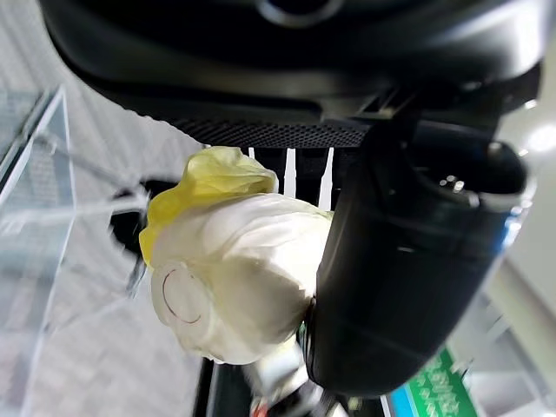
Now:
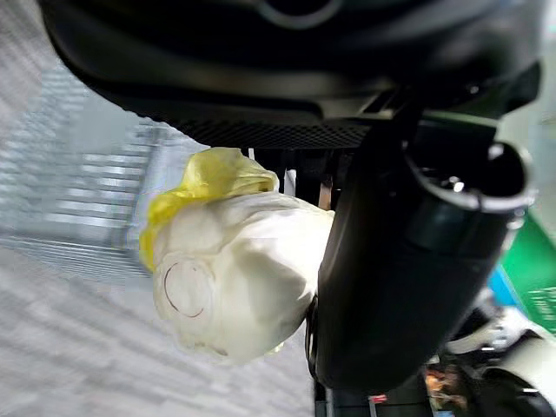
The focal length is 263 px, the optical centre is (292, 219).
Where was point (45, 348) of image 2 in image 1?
out of view
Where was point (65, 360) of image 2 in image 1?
out of view
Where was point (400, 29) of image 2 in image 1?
on the gripper
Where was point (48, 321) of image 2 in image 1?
out of view
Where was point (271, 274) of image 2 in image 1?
moved
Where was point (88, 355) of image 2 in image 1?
out of view
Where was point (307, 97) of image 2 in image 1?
on the gripper
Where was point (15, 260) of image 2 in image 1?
out of view
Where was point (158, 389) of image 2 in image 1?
out of view
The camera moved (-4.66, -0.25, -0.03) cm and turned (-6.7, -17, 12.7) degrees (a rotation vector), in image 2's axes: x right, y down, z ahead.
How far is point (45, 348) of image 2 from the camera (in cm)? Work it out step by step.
Match in image 1: out of view, so can't triangulate
Depth by eye ≈ 69.7 cm
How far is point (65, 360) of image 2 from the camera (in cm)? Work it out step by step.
Match in image 1: out of view, so can't triangulate
Depth by eye ≈ 73.1 cm
